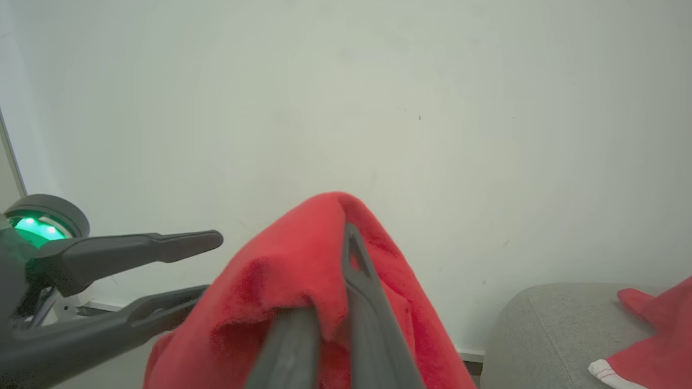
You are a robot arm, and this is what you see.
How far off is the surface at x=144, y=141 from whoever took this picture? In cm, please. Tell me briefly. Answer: It's roughly 67.0 cm from the lens.
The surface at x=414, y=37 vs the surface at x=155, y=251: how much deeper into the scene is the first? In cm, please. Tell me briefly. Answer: Roughly 35.4 cm.
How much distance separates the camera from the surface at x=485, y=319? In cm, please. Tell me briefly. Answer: Roughly 59.5 cm from the viewpoint.
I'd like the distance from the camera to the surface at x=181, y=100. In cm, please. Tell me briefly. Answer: Somewhere near 62.7 cm.
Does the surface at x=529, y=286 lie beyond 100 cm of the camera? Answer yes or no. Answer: no
